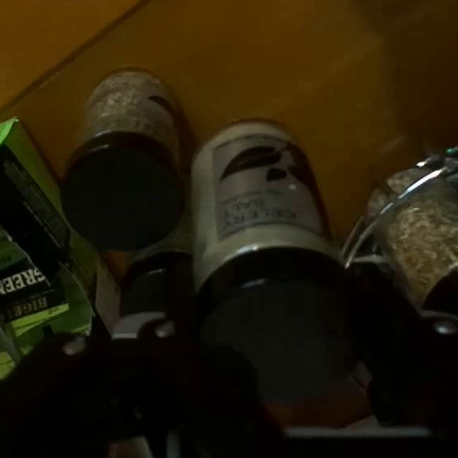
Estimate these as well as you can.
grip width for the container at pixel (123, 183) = 3.9 centimeters.
